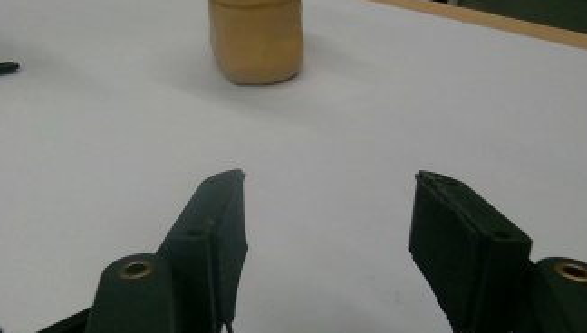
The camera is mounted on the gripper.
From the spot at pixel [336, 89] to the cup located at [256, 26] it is 8cm.
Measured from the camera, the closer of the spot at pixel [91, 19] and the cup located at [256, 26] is the cup located at [256, 26].
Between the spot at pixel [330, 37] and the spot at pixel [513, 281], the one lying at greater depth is the spot at pixel [330, 37].
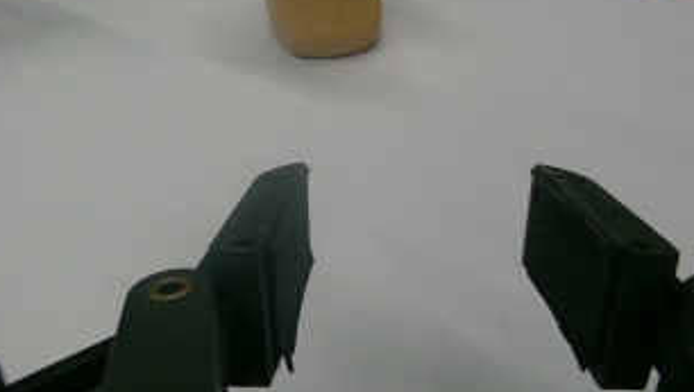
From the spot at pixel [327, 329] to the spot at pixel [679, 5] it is 35cm.
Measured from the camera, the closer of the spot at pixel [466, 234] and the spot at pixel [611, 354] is the spot at pixel [611, 354].
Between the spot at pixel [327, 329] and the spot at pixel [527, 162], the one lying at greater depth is the spot at pixel [527, 162].
